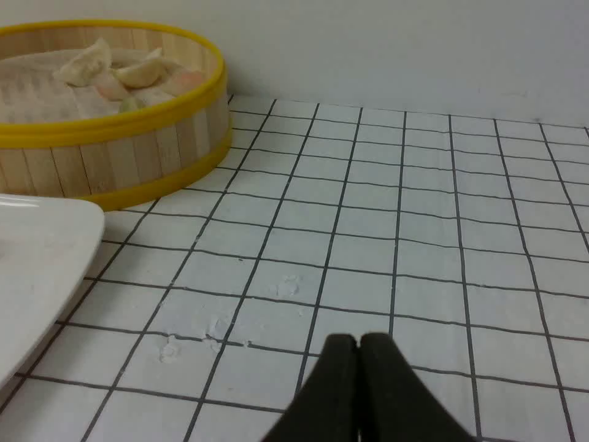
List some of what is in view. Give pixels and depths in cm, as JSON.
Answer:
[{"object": "plate", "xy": [16, 264], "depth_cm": 36.2}]

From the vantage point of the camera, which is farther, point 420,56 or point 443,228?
point 420,56

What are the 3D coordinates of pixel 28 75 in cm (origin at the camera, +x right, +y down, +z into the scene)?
(-24.6, -13.5, 53.6)

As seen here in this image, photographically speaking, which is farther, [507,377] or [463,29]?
[463,29]

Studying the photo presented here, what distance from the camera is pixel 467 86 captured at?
579 mm

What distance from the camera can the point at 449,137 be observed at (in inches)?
21.64

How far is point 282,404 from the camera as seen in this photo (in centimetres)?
28.4

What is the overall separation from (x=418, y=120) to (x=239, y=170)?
21.3cm

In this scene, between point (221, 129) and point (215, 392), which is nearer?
point (215, 392)

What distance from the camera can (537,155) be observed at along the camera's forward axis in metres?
0.52

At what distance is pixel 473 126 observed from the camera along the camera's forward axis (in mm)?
571

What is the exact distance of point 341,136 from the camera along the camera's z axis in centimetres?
54.4

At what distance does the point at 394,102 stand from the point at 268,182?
209mm

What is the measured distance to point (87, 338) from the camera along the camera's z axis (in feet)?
1.05

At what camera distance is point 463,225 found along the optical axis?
1.384ft

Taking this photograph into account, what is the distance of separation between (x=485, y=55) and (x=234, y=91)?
0.27 meters

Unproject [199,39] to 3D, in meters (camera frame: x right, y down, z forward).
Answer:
(-0.094, -0.179, 0.559)

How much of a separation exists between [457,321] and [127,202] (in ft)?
0.83
